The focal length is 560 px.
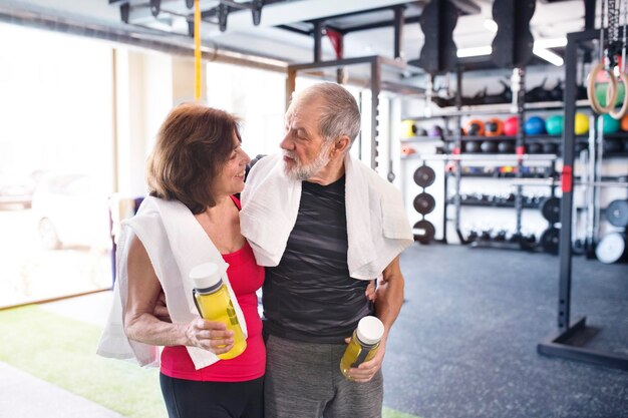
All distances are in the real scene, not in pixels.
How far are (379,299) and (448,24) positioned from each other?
3175 millimetres

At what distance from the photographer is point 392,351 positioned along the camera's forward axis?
3.71 meters

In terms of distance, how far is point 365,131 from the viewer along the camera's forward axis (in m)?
4.50

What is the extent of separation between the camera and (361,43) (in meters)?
7.22

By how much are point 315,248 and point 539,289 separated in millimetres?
4827

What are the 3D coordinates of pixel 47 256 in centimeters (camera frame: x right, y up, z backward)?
(-249, -44, -525)

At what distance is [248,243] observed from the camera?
1.31 metres

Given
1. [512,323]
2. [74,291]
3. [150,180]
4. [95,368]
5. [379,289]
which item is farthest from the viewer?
[74,291]

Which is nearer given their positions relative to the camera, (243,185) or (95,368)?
(243,185)

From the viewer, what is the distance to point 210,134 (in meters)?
1.19

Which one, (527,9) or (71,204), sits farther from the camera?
(71,204)

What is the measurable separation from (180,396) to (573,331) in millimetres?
3594

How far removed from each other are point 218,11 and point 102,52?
2.27m

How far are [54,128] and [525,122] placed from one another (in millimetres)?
6119

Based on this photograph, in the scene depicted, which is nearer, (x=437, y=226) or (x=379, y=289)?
(x=379, y=289)

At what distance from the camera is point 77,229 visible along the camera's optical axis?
5.46m

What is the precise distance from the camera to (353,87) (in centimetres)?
612

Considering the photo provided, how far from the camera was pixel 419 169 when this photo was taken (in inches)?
200

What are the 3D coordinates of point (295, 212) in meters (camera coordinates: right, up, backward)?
(-0.04, -0.01, -1.36)

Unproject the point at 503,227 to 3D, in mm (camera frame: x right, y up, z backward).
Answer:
(2893, -276, -8602)

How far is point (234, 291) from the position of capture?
1.24 meters

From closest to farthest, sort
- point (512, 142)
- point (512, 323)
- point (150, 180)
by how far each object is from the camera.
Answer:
point (150, 180) → point (512, 323) → point (512, 142)

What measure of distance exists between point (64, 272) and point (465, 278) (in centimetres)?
412
